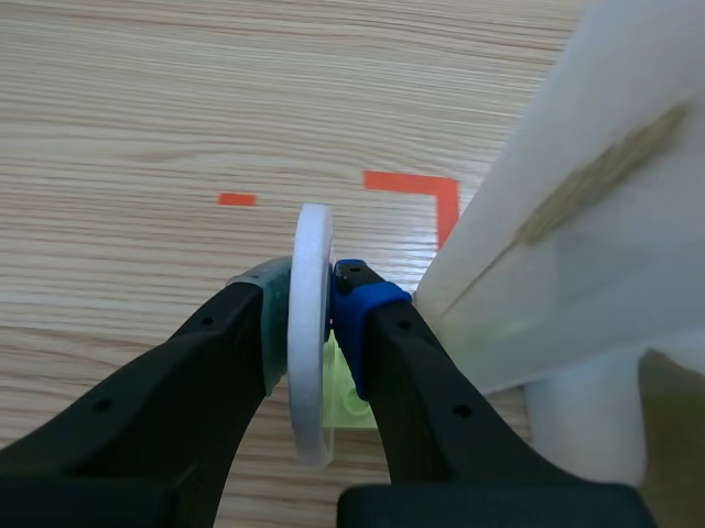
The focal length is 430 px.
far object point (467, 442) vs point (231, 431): point (231, 431)
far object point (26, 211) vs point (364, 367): point (26, 211)
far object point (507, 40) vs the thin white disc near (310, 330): point (507, 40)
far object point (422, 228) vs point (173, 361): point (422, 228)
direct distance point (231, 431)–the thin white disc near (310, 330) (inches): 1.1
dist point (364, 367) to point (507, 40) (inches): 8.7
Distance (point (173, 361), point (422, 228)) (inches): 5.3
